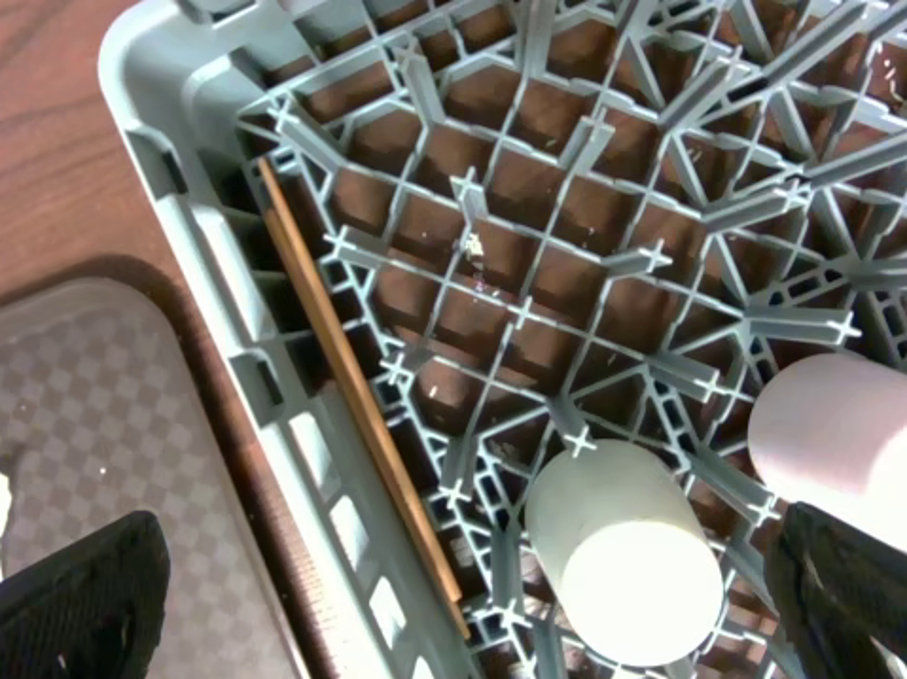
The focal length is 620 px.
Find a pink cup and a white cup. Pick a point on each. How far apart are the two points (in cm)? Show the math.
Pink cup: at (890, 454), depth ≈ 21.3 cm
White cup: at (625, 557), depth ≈ 22.0 cm
Gap across the image ≈ 9.9 cm
Depth gap = 22.0 - 21.3 = 0.7 cm
Straight-line distance = √(gap across the image² + depth gap²) = √(9.9² + 0.7²) = 9.9 cm
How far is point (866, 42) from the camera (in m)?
0.29
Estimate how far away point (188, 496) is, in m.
0.34
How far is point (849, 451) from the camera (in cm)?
22.6
